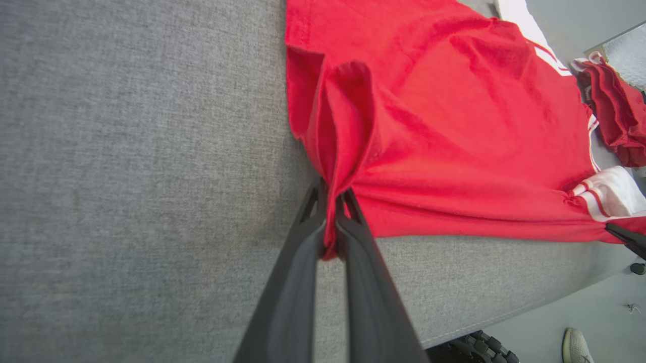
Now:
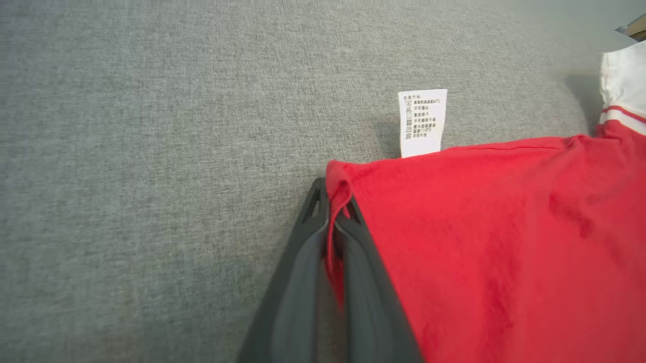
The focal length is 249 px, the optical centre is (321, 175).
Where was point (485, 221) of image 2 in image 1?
[408, 21]
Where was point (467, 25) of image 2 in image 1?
out of view
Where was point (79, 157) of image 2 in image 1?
out of view
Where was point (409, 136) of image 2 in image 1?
out of view
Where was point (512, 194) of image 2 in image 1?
[431, 20]
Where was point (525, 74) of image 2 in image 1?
out of view
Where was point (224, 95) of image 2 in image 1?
out of view
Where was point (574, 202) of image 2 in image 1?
[475, 52]
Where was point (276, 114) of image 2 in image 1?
out of view
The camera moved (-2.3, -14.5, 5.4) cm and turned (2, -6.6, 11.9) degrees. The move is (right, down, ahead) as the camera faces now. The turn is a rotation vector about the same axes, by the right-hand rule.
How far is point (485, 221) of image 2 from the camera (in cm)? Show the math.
In image 1: (408, 21)
Lens distortion: small
With the camera's turn undone = (408, 21) rotated by (-2, 6.6, -11.9) degrees = (405, 9)
Disparity in y = 9 − 221 = -212 px
Pixels from centre = 9 − 175 = -166 px
Depth = (focal length × move down − pixels from centre × move ahead) ÷ disparity = (249 × (-14.5) − (-166) × 5.4) ÷ (-212) = (-3610.5 − (-896.4)) ÷ (-212) = -2714.1 ÷ (-212) = 12.8 cm
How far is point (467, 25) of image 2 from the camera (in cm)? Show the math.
In image 1: out of view, so can't triangulate
Estimated depth ≈ 19.9 cm
